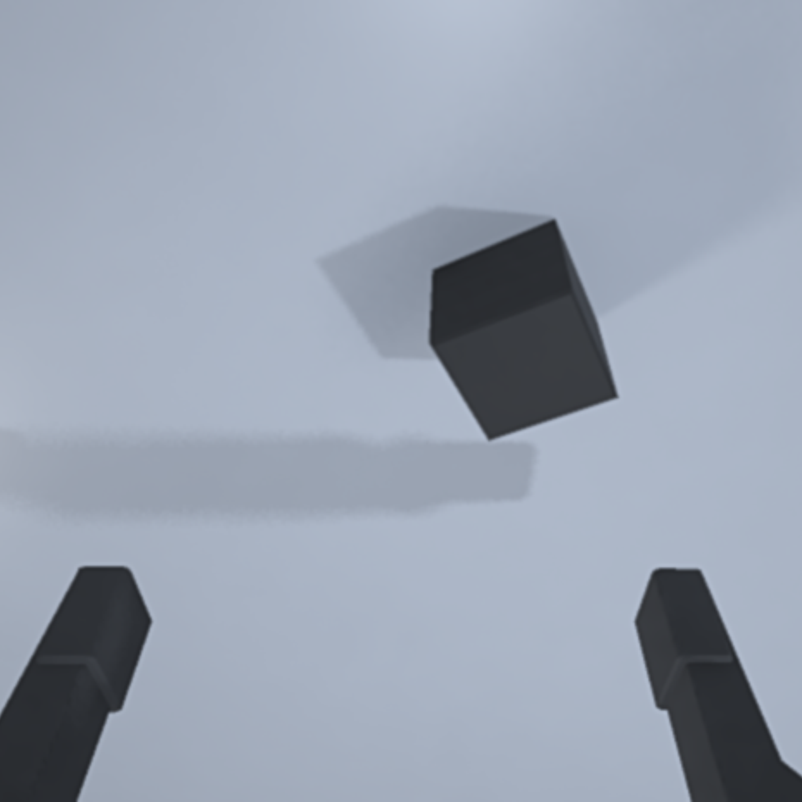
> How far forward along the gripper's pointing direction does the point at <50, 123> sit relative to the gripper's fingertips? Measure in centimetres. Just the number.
3.5
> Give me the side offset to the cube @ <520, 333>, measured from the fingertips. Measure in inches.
0.8 right
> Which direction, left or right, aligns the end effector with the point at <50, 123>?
left
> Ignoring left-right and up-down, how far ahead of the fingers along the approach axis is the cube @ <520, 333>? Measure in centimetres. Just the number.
1.0
